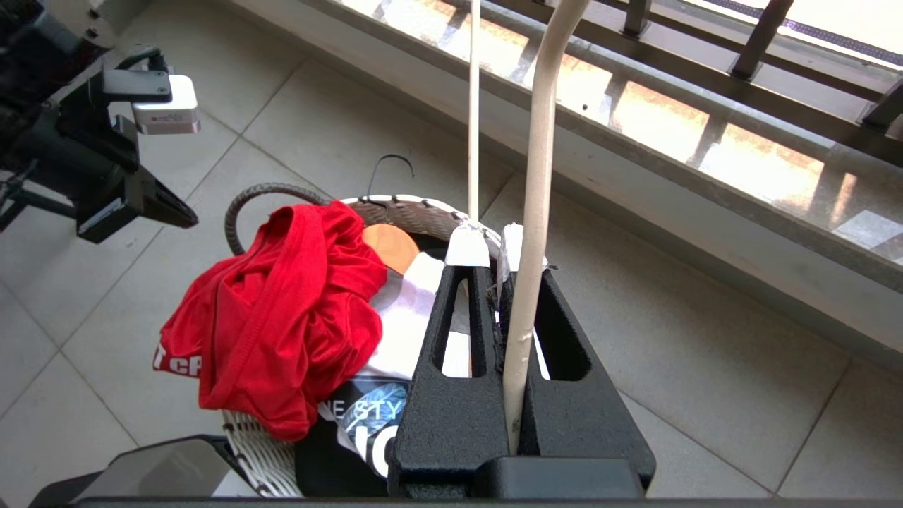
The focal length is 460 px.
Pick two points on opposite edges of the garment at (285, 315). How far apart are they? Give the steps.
Actual size ~ 22.6 cm
Endpoints: (207, 408), (362, 224)
Size in the image = sqrt((362 - 207)**2 + (408 - 224)**2) = 241 px
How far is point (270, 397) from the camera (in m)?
0.387
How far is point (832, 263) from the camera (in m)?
0.507
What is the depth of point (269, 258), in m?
0.429
